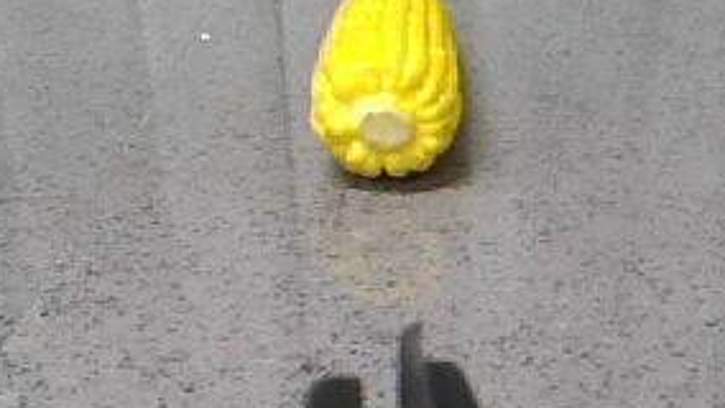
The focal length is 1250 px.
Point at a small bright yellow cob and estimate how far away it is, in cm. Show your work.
Location: (389, 103)
Edges: (315, 73), (458, 73)
Span in pixels = 458 - 315 = 143 px
Real span ≈ 4.9 cm
Depth = focal length × real span / span in pixels = 1250 × 4.9 / 143 = 42.8 cm
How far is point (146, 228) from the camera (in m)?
0.40
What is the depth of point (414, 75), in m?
0.41
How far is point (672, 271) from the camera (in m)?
0.36
